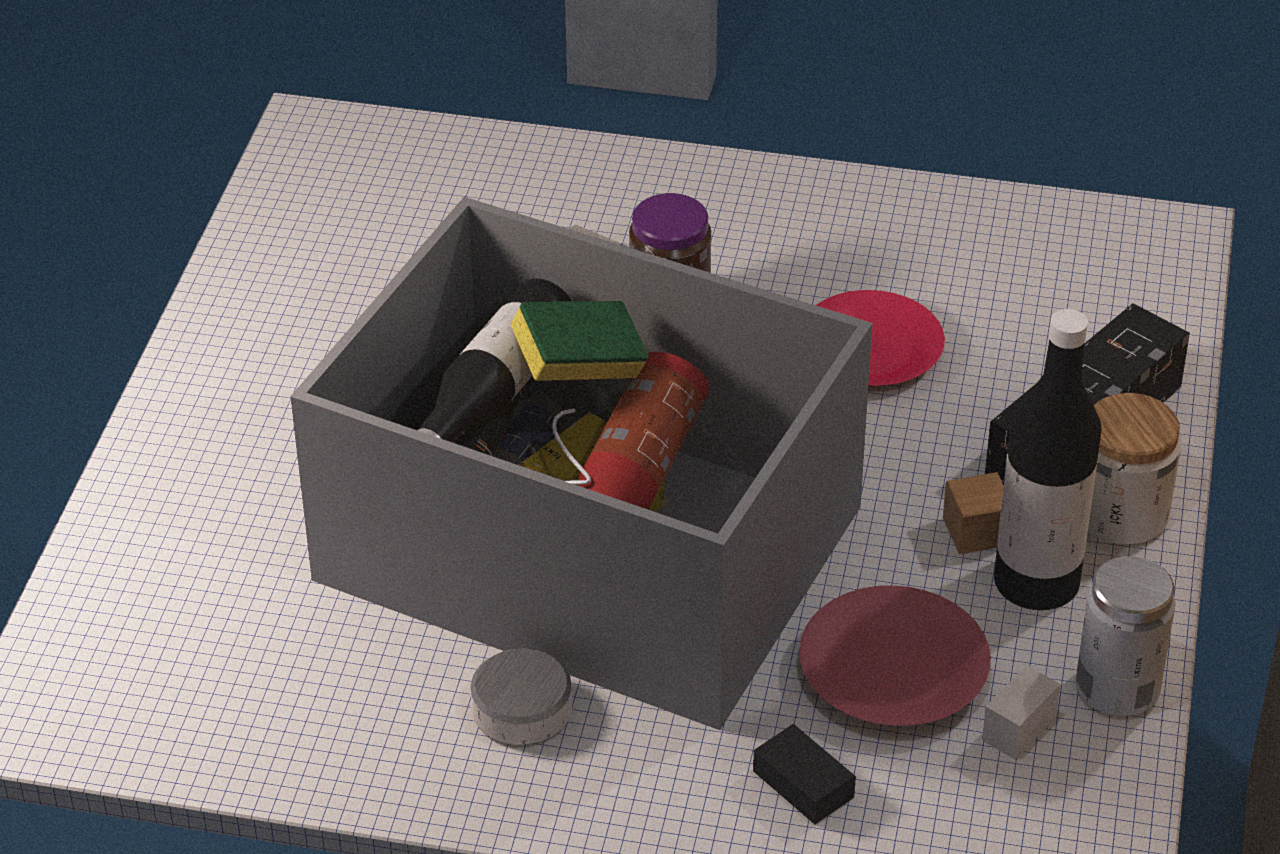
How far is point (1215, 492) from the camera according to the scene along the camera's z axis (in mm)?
3905

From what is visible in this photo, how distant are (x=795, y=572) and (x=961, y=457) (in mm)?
262

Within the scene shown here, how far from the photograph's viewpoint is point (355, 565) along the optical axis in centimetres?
253.5

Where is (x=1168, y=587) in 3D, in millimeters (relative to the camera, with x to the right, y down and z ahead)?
(434, 132, 2388)

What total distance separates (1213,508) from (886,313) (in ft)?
3.93

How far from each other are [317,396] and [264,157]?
643mm

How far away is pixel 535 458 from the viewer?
2.60 metres

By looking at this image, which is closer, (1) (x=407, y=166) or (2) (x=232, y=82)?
(1) (x=407, y=166)

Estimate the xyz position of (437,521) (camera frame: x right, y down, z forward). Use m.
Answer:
(-0.170, 0.079, 2.444)

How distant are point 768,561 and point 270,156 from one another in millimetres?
876

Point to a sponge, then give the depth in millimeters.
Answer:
(579, 340), 2520 millimeters

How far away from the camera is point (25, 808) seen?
3510mm

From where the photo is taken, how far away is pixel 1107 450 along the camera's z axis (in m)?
2.54

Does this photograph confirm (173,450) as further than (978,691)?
Yes

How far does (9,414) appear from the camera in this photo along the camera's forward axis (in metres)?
4.03

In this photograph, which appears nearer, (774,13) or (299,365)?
(299,365)

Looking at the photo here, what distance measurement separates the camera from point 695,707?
2442mm

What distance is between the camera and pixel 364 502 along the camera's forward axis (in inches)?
97.39

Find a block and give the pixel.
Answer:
(973, 511)
